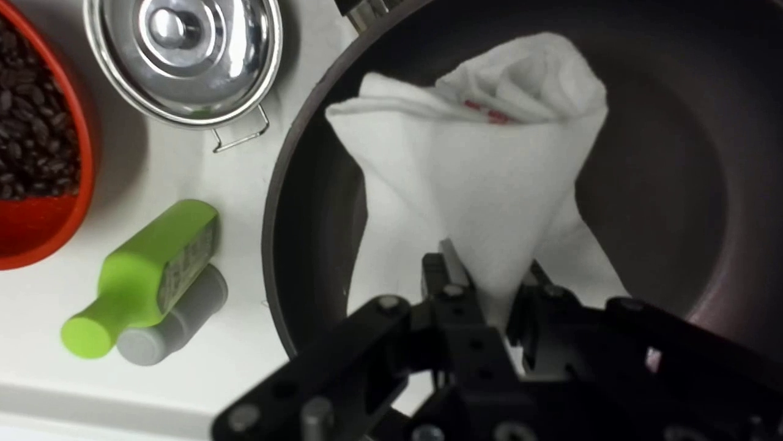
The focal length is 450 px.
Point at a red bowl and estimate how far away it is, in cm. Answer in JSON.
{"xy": [39, 221], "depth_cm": 27.8}
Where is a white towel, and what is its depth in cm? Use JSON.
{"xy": [468, 147], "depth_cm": 14.2}
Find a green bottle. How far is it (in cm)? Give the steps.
Position in the image: (150, 270)
Endpoints: (110, 253), (173, 305)
Size in pixels = √((173 - 110)² + (305 - 253)²) = 82 px
Physical size ≈ 4.2 cm
Distance = focal length × physical size / size in pixels = 450 × 4.2 / 82 = 23.0 cm
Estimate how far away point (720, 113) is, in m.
0.24
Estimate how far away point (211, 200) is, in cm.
29.6
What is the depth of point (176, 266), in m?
0.24
